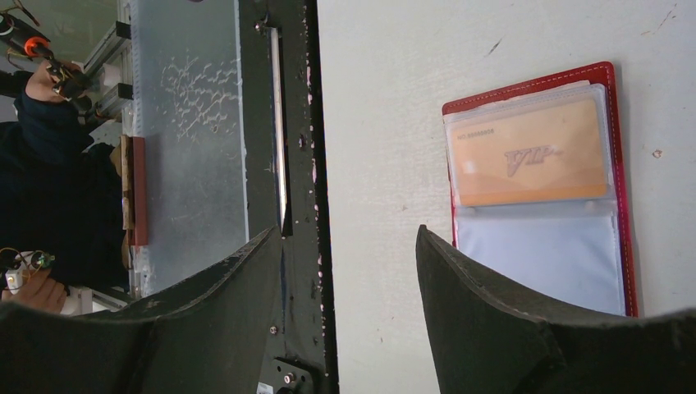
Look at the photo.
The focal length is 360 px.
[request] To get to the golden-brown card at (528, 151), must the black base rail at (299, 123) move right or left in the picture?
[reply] right
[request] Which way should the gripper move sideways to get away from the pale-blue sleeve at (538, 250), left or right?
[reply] left
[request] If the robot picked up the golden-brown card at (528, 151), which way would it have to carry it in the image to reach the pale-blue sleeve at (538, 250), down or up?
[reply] down
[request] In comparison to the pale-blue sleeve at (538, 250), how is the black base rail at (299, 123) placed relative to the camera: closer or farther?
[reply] farther
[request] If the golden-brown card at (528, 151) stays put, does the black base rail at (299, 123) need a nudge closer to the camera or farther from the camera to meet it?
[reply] closer
